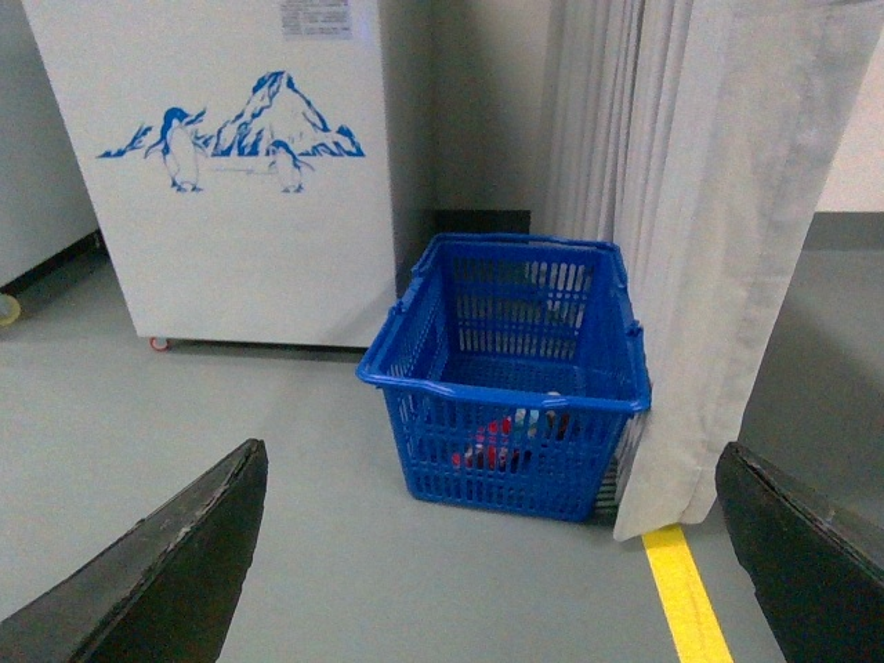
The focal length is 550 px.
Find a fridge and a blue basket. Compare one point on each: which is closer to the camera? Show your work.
Fridge: pixel (250, 137), depth ≈ 77.3 cm
Blue basket: pixel (504, 321), depth ≈ 96.0 cm
Compare the depths: 77.3 < 96.0
Closer: fridge
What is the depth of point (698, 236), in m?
0.47
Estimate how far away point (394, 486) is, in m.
0.78
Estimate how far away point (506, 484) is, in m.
0.70
